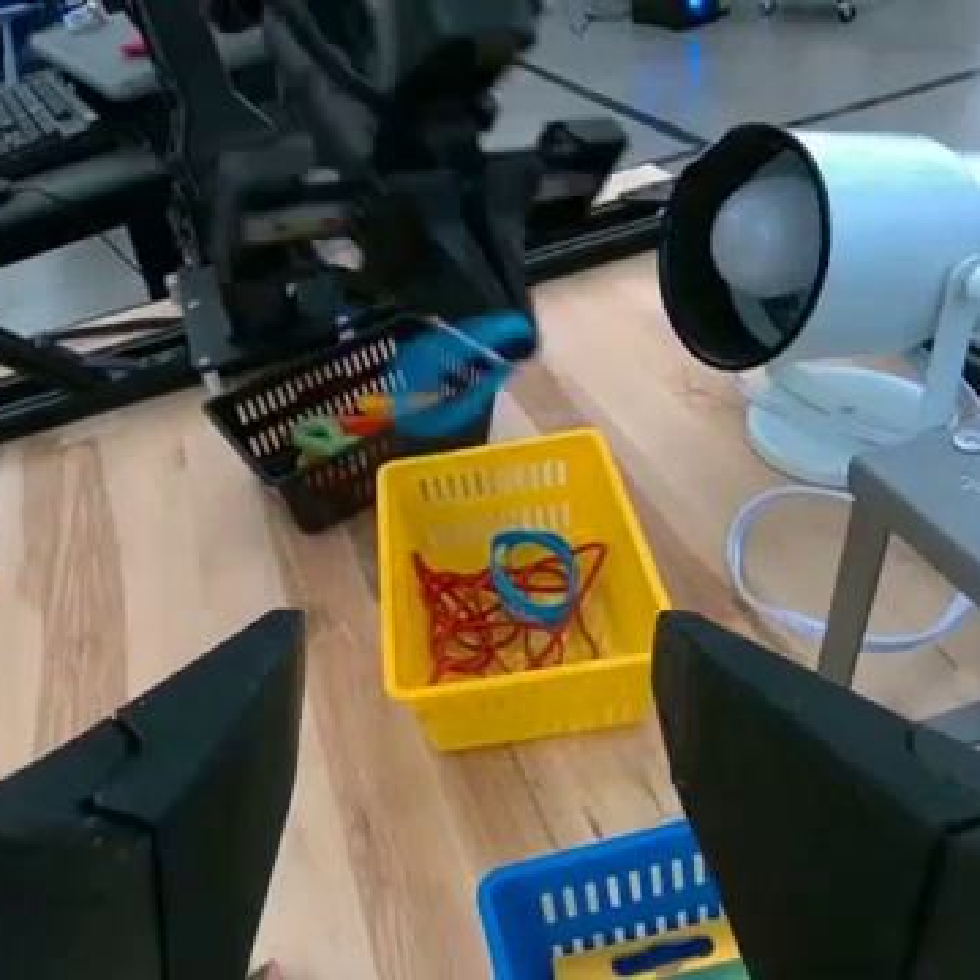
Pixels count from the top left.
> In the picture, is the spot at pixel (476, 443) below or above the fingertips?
Above
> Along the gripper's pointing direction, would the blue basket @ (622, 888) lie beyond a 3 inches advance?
Yes
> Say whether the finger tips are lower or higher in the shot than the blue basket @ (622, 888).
Higher
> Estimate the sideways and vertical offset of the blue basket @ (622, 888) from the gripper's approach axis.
6.1 centimeters to the right and 15.8 centimeters down
